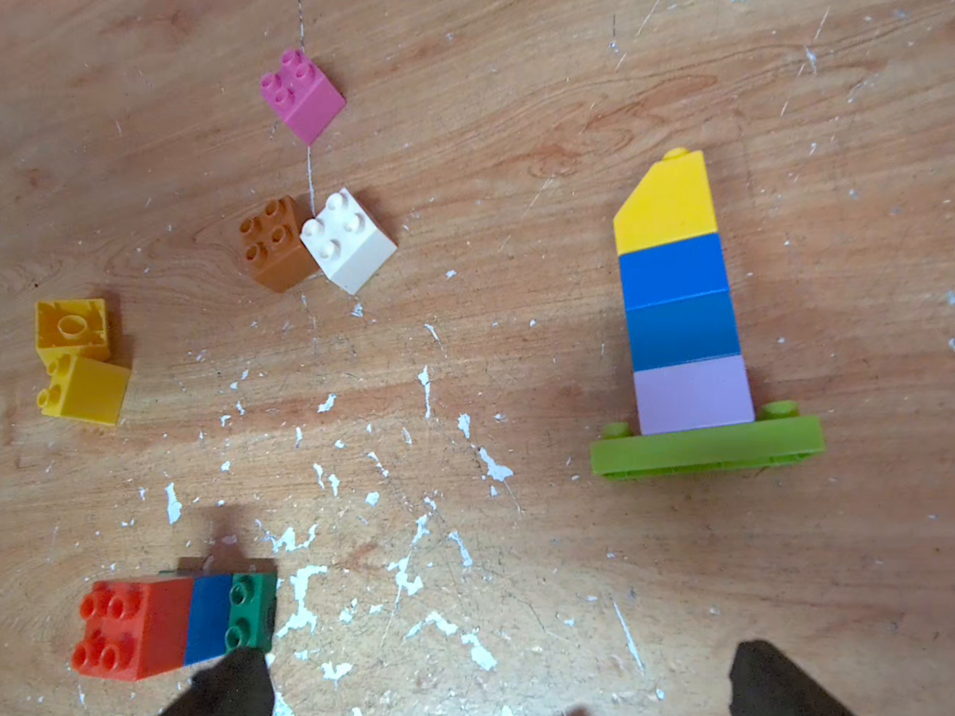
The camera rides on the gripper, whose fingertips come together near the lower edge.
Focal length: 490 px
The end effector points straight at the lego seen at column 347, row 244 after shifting 7.2 centimetres to the left and 4.4 centimetres up.
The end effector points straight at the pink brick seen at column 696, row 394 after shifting 5.9 centimetres to the right and 2.0 centimetres up.
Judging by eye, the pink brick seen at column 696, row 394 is 14.9 centimetres from the camera.
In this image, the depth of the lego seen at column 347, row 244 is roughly 22.5 centimetres.
